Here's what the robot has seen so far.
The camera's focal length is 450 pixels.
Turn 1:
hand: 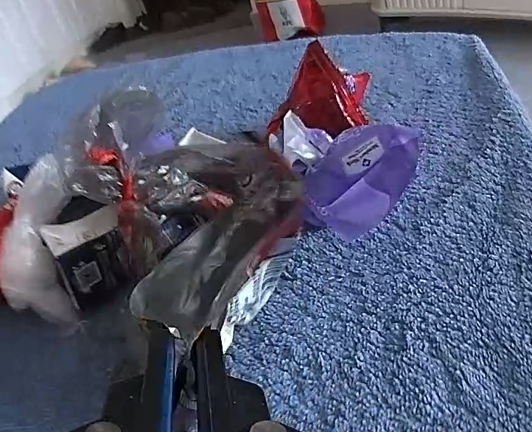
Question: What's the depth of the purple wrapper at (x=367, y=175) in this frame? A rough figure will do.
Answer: The camera is separated from the purple wrapper at (x=367, y=175) by 19 cm.

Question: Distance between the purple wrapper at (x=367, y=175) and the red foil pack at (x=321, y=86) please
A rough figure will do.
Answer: Measured in 3D, the distance from the purple wrapper at (x=367, y=175) to the red foil pack at (x=321, y=86) is 8 cm.

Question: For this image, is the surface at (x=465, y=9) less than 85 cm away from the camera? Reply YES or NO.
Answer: NO

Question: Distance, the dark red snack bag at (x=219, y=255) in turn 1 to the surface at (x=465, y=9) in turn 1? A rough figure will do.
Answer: A straight line from the dark red snack bag at (x=219, y=255) in turn 1 to the surface at (x=465, y=9) in turn 1 would be 161 cm long.

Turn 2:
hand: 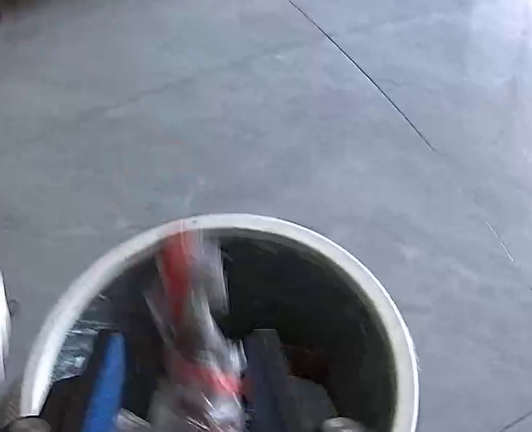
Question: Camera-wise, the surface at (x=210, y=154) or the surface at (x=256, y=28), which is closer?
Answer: Of the surface at (x=256, y=28) and the surface at (x=210, y=154), the one nearer the lens is the surface at (x=210, y=154).

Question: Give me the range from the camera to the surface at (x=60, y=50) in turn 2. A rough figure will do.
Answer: The z-distance from the camera to the surface at (x=60, y=50) in turn 2 is 104 cm.

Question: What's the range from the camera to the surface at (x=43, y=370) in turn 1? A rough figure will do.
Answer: Judging by eye, the surface at (x=43, y=370) in turn 1 is 20 cm from the camera.

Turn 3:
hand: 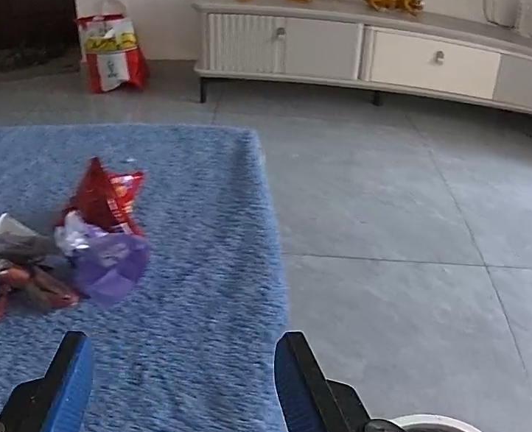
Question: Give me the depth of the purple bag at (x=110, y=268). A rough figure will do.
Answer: The distance between the lens and the purple bag at (x=110, y=268) is 27 cm.

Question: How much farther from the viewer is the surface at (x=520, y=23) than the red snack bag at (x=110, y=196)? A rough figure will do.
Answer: The distance from the camera to the surface at (x=520, y=23) minus the distance to the red snack bag at (x=110, y=196) comes out to 138 cm.

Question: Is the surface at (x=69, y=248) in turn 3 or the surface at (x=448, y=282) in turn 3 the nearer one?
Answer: The surface at (x=69, y=248) in turn 3 and the surface at (x=448, y=282) in turn 3 differ in depth, and the closer of them is the surface at (x=69, y=248) in turn 3.

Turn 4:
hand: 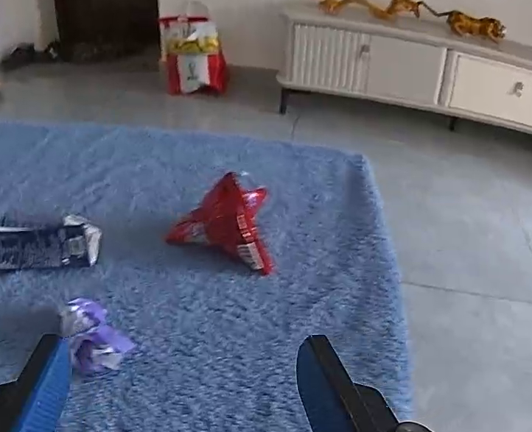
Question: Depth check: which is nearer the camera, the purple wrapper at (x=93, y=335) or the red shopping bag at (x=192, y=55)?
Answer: The nearer to the camera, of the purple wrapper at (x=93, y=335) and the red shopping bag at (x=192, y=55), is the purple wrapper.

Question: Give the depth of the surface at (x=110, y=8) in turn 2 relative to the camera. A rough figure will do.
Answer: Relative to the camera, the surface at (x=110, y=8) in turn 2 sits at a depth of 114 cm.

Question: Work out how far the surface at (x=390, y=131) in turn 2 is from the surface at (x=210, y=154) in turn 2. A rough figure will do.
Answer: Measured point to point, the surface at (x=390, y=131) in turn 2 and the surface at (x=210, y=154) in turn 2 are 29 cm apart.

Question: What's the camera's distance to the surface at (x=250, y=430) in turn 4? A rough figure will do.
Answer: The image puts the surface at (x=250, y=430) in turn 4 at a depth of 25 cm.

